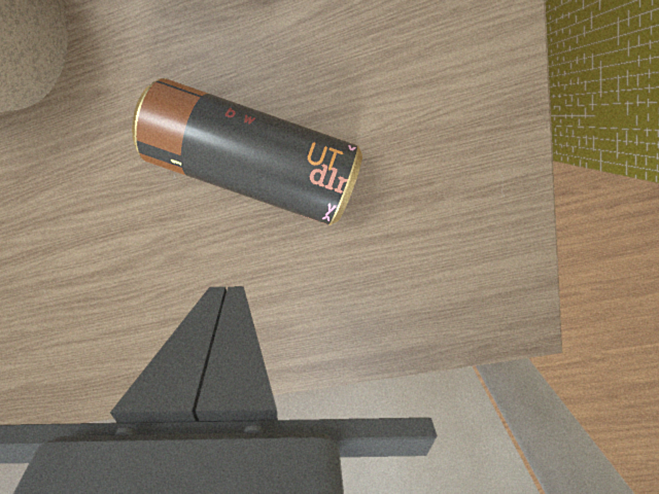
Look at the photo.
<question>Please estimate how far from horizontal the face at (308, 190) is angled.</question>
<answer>approximately 10°</answer>
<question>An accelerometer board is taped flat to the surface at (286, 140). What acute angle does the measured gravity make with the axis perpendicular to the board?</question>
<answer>approximately 42°</answer>
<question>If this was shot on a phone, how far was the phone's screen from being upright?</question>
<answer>approximately 69°</answer>
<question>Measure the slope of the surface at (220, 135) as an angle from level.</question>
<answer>approximately 20°</answer>
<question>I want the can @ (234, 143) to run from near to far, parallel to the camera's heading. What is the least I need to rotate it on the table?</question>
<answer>approximately 74°</answer>
